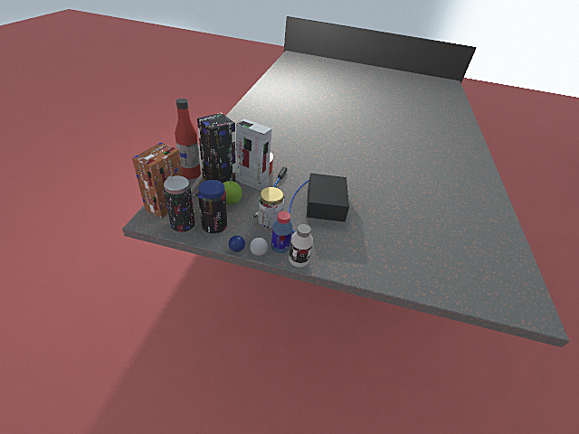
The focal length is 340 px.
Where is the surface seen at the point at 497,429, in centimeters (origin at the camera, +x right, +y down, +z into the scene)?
(81.4, 83.5, 131.6)

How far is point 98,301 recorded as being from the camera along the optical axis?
1566 mm

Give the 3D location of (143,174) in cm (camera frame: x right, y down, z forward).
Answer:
(-34.9, -10.1, 80.2)

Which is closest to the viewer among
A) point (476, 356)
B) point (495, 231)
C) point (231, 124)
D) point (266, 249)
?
point (266, 249)

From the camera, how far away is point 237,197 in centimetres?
91.4

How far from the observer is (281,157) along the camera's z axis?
115.0cm

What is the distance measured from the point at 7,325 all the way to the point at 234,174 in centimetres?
128.0

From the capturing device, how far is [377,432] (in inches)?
49.99

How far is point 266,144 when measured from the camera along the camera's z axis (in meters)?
0.910

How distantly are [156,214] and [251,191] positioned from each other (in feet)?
0.888

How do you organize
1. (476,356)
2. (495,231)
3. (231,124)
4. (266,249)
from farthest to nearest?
(476,356) → (495,231) → (231,124) → (266,249)

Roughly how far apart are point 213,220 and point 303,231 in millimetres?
228

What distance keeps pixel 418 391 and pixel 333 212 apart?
97.6 centimetres

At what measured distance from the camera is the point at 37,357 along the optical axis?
135.5 centimetres

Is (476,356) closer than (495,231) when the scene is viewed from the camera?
No

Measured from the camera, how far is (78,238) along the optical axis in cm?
183.9

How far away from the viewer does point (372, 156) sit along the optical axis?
1212mm

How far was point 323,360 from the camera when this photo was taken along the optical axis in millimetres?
1459

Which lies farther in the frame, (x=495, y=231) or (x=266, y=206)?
(x=495, y=231)

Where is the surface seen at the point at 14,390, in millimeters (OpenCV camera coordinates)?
(-1031, 651, 1261)

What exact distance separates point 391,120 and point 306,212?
761 millimetres

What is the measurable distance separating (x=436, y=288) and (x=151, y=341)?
1.207m
